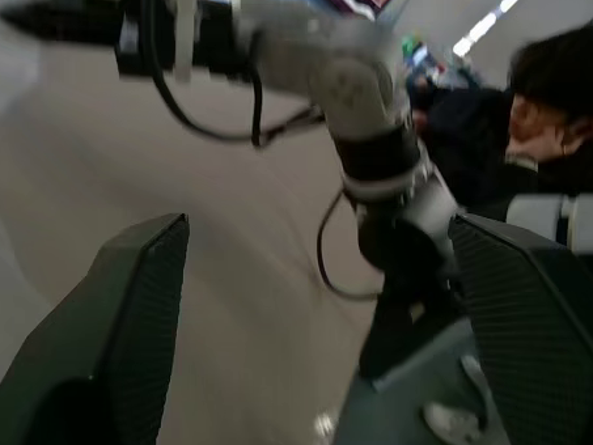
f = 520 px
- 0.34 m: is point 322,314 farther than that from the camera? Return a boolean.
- True
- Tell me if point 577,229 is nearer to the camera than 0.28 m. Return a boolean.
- False
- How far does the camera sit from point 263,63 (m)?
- 0.308 m
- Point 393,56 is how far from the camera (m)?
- 0.301 m
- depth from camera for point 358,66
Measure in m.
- 0.295 m
